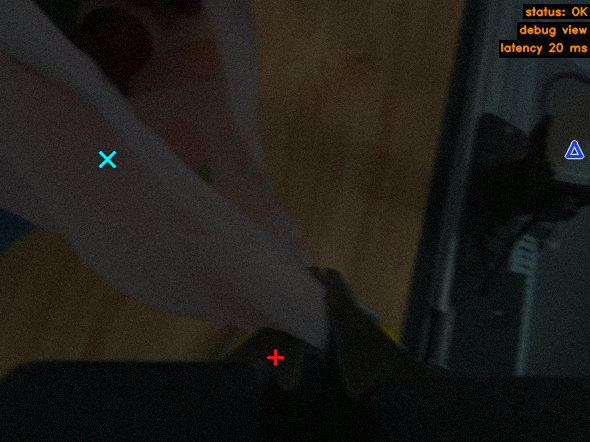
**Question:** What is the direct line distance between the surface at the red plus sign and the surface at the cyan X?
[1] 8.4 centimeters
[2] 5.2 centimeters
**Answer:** 1

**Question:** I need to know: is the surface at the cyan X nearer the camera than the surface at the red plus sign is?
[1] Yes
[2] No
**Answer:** 2

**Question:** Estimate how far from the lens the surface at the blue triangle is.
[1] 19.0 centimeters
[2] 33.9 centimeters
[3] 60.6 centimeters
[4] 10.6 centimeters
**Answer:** 2

